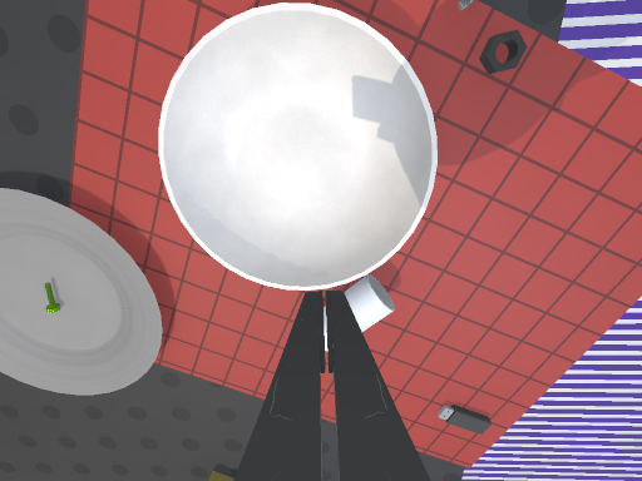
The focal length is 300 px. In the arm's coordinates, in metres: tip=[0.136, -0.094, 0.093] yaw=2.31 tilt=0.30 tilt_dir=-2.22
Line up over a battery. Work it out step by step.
Battery: at (366, 303)
Going straight down, the gripper lands at: (329, 211)
Gap right in the picture ≈ 0.025 m
Gap up in the picture ≈ -0.061 m
Picture right, in the arm's axes = (cos(yaw), sin(yaw)) = (cos(2.31), sin(2.31)) = (-0.674, 0.739)
Picture up, in the arm's axes = (-sin(yaw), cos(yaw)) = (-0.739, -0.674)
Move = gap right × picture right + gap up × picture up = 0.025 × (-0.674, 0.739) + (-0.061) × (-0.739, -0.674) = (0.028, 0.060) m
New position = tip + move = (0.136, -0.094) + (0.028, 0.060) = (0.164, -0.034) m
Distance to move = √(0.028² + 0.060²) = 0.066 m
Already lined up (within 0.02 m)? 0.066 ≥ 0.02, so no
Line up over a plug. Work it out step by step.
Plug: at (465, 418)
Going straight down, the gripper lands at: (329, 211)
Gap right in the picture ≈ 0.126 m
Gap up in the picture ≈ -0.207 m
Picture right, in the arm's axes = (cos(yaw), sin(yaw)) = (cos(2.31), sin(2.31)) = (-0.674, 0.739)
Picture up, in the arm's axes = (-sin(yaw), cos(yaw)) = (-0.739, -0.674)
Move = gap right × picture right + gap up × picture up = 0.126 × (-0.674, 0.739) + (-0.207) × (-0.739, -0.674) = (0.068, 0.233) m
New position = tip + move = (0.136, -0.094) + (0.068, 0.233) = (0.204, 0.139) m
Distance to move = √(0.068² + 0.233²) = 0.243 m
Already lined up (within 0.02 m)? 0.243 ≥ 0.02, so no
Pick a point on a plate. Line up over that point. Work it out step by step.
Plate: at (89, 297)
Going straight down, the gripper lands at: (329, 211)
Gap right in the picture ≈ -0.209 m
Gap up in the picture ≈ -0.073 m
Picture right, in the arm's axes = (cos(yaw), sin(yaw)) = (cos(2.31), sin(2.31)) = (-0.674, 0.739)
Picture up, in the arm's axes = (-sin(yaw), cos(yaw)) = (-0.739, -0.674)
Move = gap right × picture right + gap up × picture up = -0.209 × (-0.674, 0.739) + (-0.073) × (-0.739, -0.674) = (0.195, -0.105) m
New position = tip + move = (0.136, -0.094) + (0.195, -0.105) = (0.331, -0.199) m
Distance to move = √(0.195² + (-0.105)²) = 0.221 m
Already lined up (within 0.02 m)? 0.221 ≥ 0.02, so no
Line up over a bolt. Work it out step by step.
Bolt: at (52, 301)
Going straight down, the gripper lands at: (329, 211)
Gap right in the picture ≈ -0.237 m
Gap up in the picture ≈ -0.073 m
Picture right, in the arm's axes = (cos(yaw), sin(yaw)) = (cos(2.31), sin(2.31)) = (-0.674, 0.739)
Picture up, in the arm's axes = (-sin(yaw), cos(yaw)) = (-0.739, -0.674)
Move = gap right × picture right + gap up × picture up = -0.237 × (-0.674, 0.739) + (-0.073) × (-0.739, -0.674) = (0.214, -0.126) m
New position = tip + move = (0.136, -0.094) + (0.214, -0.126) = (0.350, -0.220) m
Distance to move = √(0.214² + (-0.126)²) = 0.248 m
Already lined up (within 0.02 m)? 0.248 ≥ 0.02, so no
